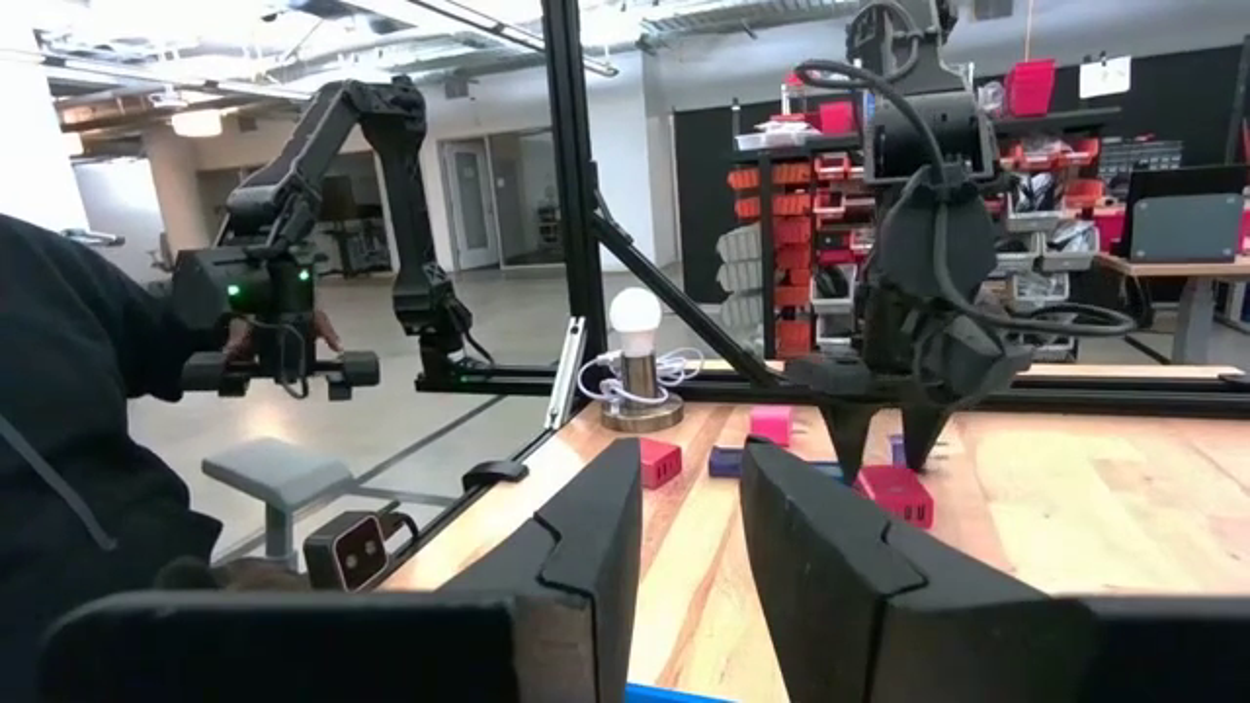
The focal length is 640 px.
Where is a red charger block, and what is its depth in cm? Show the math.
Location: (891, 485)
Edges: (861, 470), (932, 508)
Size in the image = sqrt((932 - 861)^2 + (508 - 470)^2) = 81 px
Real size ≈ 5.8 cm
Depth = focal length * real size / size in the image = 640 * 5.8 / 81 = 45.8 cm
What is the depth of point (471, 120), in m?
5.35
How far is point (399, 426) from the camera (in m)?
3.23
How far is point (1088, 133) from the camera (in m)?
1.92
